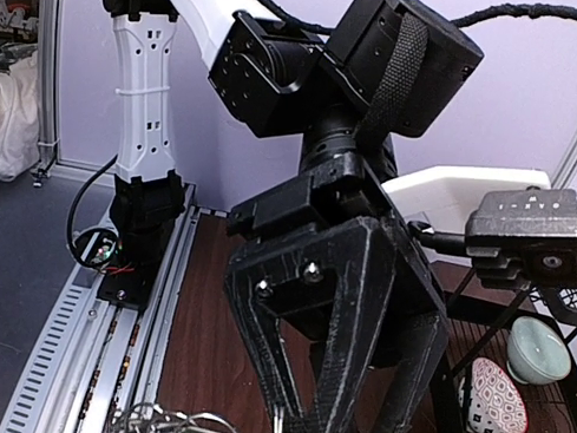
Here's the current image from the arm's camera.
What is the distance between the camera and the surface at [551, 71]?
60.8 cm
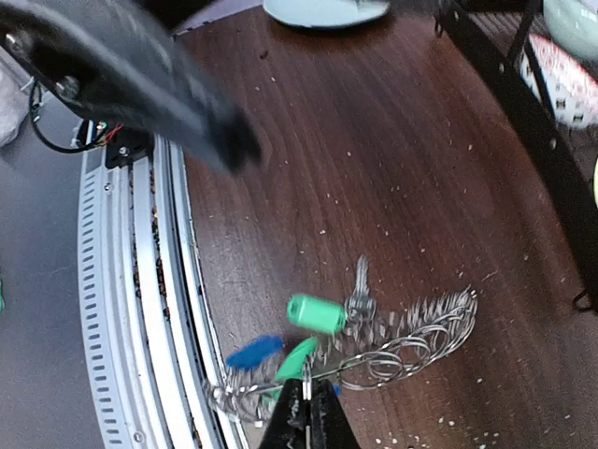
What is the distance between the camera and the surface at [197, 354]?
25.1 cm
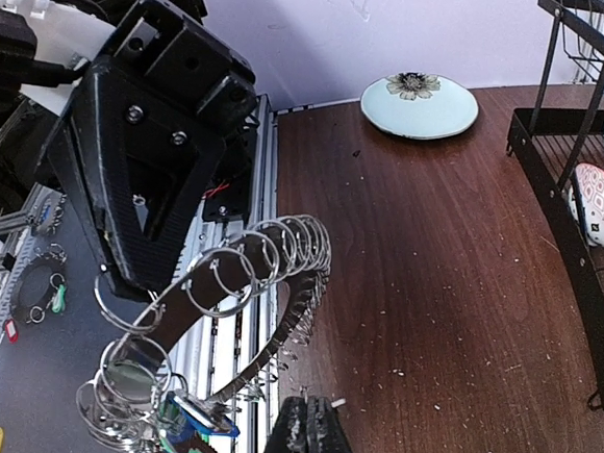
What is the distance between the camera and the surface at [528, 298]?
33.1 cm
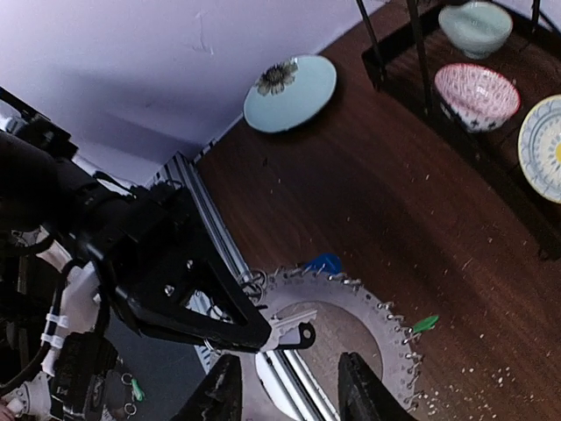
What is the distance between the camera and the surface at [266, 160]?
52.0 cm
